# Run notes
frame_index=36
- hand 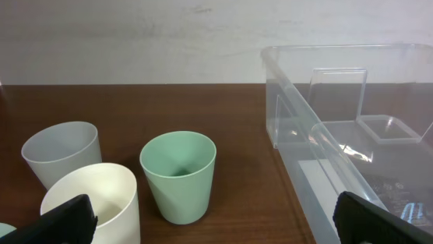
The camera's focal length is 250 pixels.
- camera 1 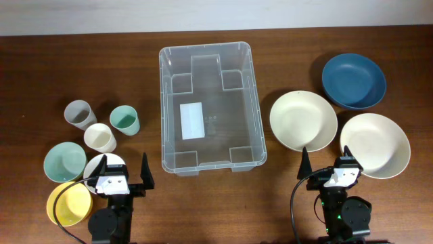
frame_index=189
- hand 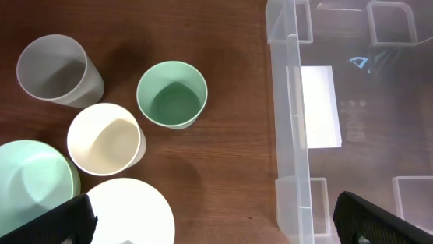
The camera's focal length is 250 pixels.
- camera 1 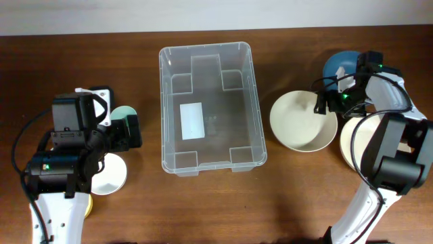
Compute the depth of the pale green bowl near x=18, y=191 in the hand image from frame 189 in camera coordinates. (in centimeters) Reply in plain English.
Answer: The pale green bowl near x=18, y=191 in the hand image from frame 189 has a depth from the camera of 32.8 cm.
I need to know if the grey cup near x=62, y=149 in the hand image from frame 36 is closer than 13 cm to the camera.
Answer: no
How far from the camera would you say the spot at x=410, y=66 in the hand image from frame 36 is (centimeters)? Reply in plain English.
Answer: From where the picture was taken, the spot at x=410, y=66 in the hand image from frame 36 is about 42.1 cm away.
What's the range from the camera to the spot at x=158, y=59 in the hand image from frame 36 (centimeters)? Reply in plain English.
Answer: The distance from the camera to the spot at x=158, y=59 in the hand image from frame 36 is 59.9 cm.
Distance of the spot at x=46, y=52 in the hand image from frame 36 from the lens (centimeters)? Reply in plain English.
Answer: Looking through the camera, the spot at x=46, y=52 in the hand image from frame 36 is about 59.3 cm away.
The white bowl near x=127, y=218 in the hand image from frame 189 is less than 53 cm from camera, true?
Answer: yes
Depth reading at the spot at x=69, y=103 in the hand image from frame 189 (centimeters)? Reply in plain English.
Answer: The distance between the lens and the spot at x=69, y=103 in the hand image from frame 189 is 30.3 cm.
